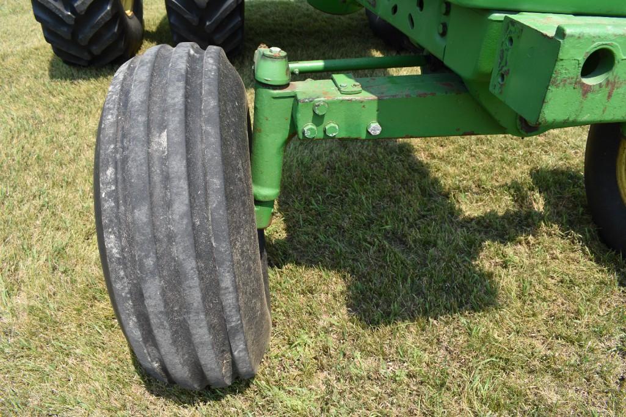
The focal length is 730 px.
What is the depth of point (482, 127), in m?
1.918
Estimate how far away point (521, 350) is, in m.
2.072
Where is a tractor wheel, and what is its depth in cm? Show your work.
Position in the image: (181, 218)
Opposite edges: (161, 46), (199, 386)
Size in the image = √((199 − 161)² + (386 − 46)²) = 342 px
True size ≈ 78.0 cm
Depth = focal length × true size ÷ size in the image = 730 × 78.0 ÷ 342 = 166.5 cm
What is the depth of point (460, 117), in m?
1.897
